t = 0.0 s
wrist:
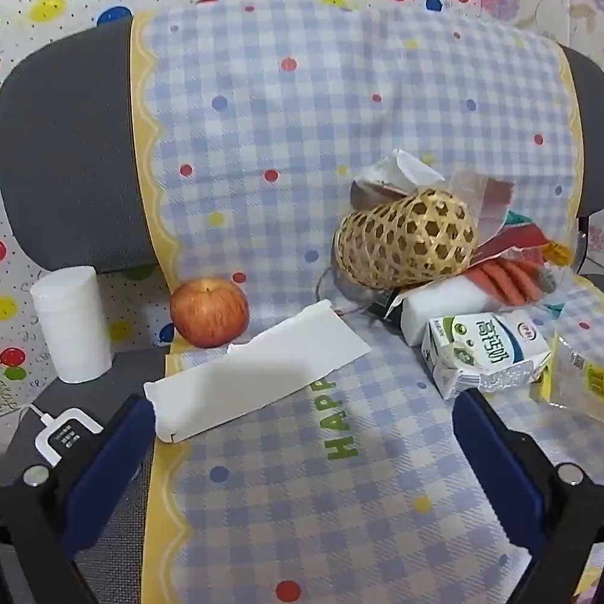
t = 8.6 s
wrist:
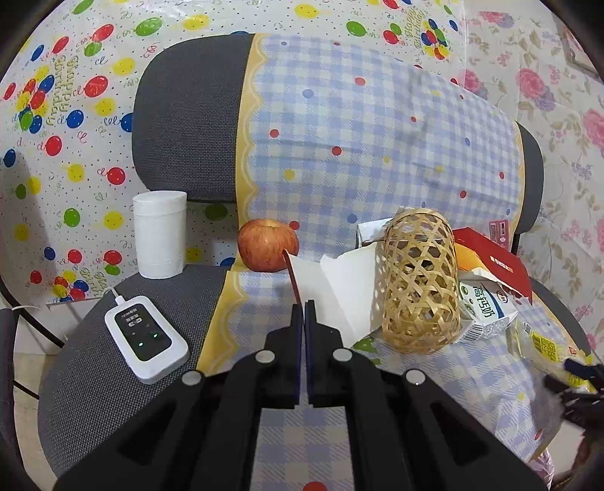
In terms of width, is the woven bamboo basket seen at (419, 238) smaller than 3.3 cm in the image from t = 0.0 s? no
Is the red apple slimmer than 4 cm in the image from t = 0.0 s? no
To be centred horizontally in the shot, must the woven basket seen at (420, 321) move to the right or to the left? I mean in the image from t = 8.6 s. left
